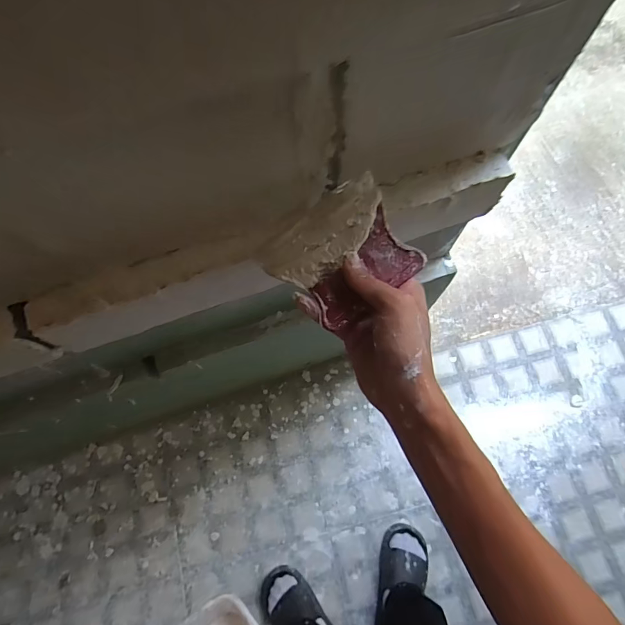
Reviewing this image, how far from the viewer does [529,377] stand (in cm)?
118.6

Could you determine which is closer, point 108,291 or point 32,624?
point 108,291

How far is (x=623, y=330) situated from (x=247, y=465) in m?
1.195

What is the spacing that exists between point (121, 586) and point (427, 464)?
113.2 cm

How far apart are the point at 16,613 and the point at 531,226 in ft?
6.102

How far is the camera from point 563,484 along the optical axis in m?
1.104

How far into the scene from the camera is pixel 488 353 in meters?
1.201

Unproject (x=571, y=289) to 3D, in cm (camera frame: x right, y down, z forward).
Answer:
(82.6, -7.2, 126.0)

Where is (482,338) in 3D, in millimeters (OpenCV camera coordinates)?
(526, 80, 1221)

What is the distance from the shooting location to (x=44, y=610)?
3.340 feet

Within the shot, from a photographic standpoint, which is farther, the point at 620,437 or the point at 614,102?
the point at 614,102

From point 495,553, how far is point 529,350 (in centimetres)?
107.9

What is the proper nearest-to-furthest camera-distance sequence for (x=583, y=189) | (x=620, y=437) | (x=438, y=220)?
(x=438, y=220) → (x=620, y=437) → (x=583, y=189)

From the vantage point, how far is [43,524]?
108.6 centimetres

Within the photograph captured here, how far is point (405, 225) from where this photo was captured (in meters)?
0.434

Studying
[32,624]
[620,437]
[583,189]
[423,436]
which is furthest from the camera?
[583,189]

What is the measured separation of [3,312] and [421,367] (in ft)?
1.321

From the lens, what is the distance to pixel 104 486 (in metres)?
1.117

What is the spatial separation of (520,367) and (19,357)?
122.3 cm

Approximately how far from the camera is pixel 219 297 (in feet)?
1.524

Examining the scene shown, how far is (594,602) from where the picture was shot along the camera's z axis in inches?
10.40

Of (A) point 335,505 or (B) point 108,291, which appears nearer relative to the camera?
(B) point 108,291

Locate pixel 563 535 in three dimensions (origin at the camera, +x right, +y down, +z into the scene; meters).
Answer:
(0.677, 0.601, 1.065)
